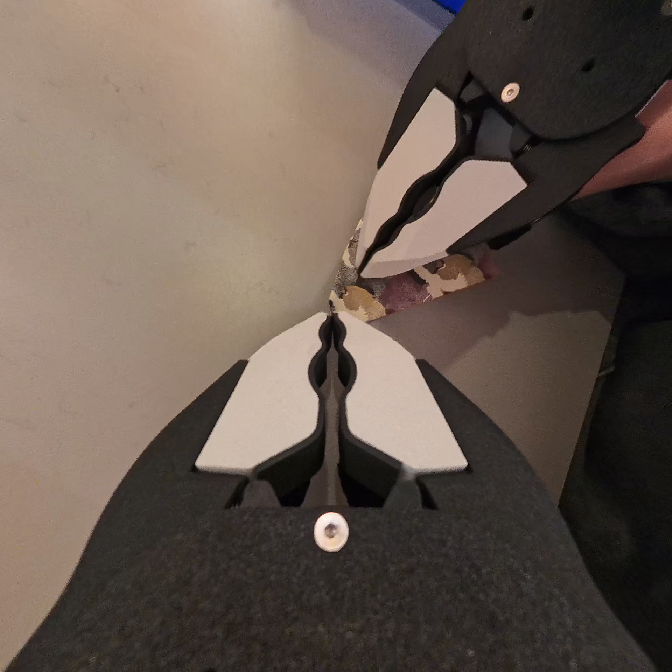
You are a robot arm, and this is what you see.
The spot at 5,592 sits 12.1 cm from the camera.
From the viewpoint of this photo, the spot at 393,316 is 18.4 cm away.
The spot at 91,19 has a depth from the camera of 19.3 cm.
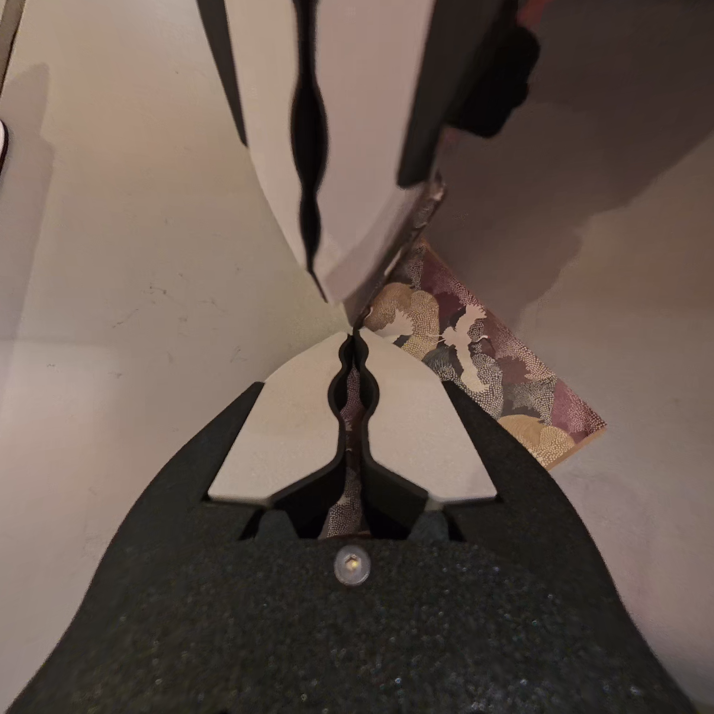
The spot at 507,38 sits 7.2 cm from the camera.
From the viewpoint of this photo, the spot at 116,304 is 18.5 cm away.
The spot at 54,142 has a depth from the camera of 21.5 cm.
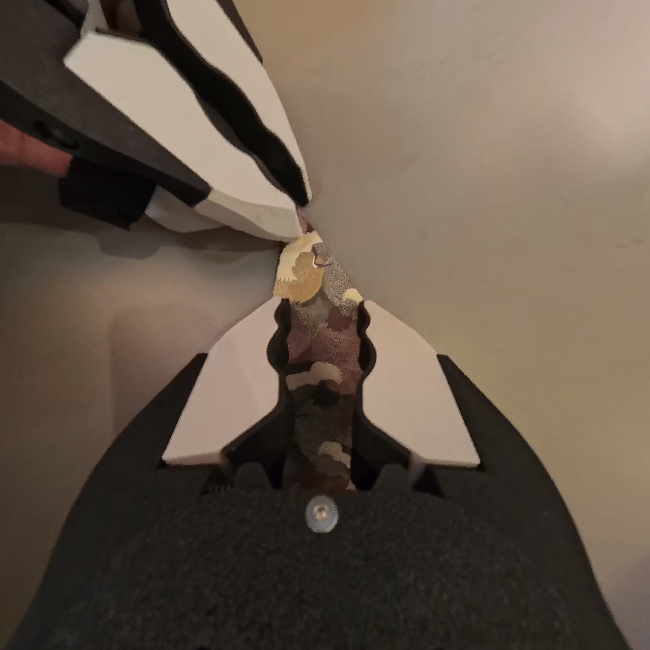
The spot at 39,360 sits 13.8 cm from the camera.
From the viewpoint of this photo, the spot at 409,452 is 6.3 cm away.
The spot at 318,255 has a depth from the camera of 15.2 cm.
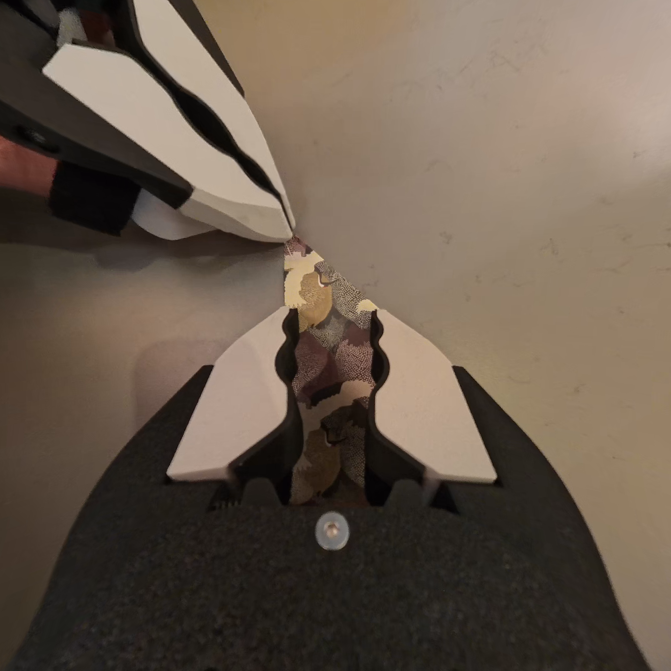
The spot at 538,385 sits 14.0 cm from the camera.
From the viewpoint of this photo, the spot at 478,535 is 4.9 cm away.
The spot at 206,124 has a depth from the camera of 11.3 cm.
